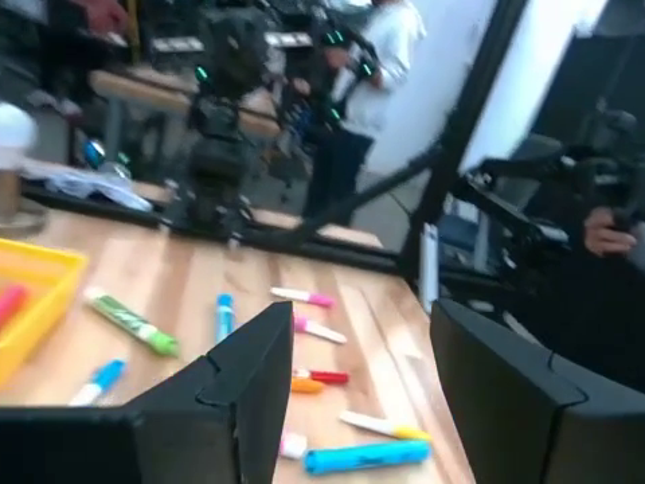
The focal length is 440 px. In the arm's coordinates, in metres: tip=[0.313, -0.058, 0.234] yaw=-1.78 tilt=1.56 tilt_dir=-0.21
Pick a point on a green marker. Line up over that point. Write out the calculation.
Green marker: at (104, 303)
Spot straight below the gripper: below the image
Gap right in the image ≈ -0.200 m
Gap up in the image ≈ 0.309 m
Image right, in the arm's axes = (cos(yaw), sin(yaw)) = (cos(-1.78), sin(-1.78)) = (-0.208, -0.978)
Image up, in the arm's axes = (-sin(yaw), cos(yaw)) = (0.978, -0.208)
Move = gap right × image right + gap up × image up = -0.200 × (-0.208, -0.978) + 0.309 × (0.978, -0.208) = (0.344, 0.131) m
Goal = tip + move = (0.313, -0.058) + (0.344, 0.131) = (0.657, 0.073) m
Distance to move = √(0.344² + 0.131²) = 0.368 m
Lined up already (within 0.02 m)? 0.368 ≥ 0.02, so no
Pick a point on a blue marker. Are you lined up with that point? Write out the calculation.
Blue marker: at (399, 452)
Spot straight below the gripper: below the image
Gap right in the image ≈ 0.114 m
Gap up in the image ≈ 0.204 m
Image right, in the arm's axes = (cos(yaw), sin(yaw)) = (cos(-1.78), sin(-1.78)) = (-0.208, -0.978)
Image up, in the arm's axes = (-sin(yaw), cos(yaw)) = (0.978, -0.208)
Move = gap right × image right + gap up × image up = 0.114 × (-0.208, -0.978) + 0.204 × (0.978, -0.208) = (0.176, -0.154) m
Goal = tip + move = (0.313, -0.058) + (0.176, -0.154) = (0.489, -0.212) m
Distance to move = √(0.176² + (-0.154)²) = 0.234 m
Lined up (within 0.02 m)? 0.234 ≥ 0.02, so no
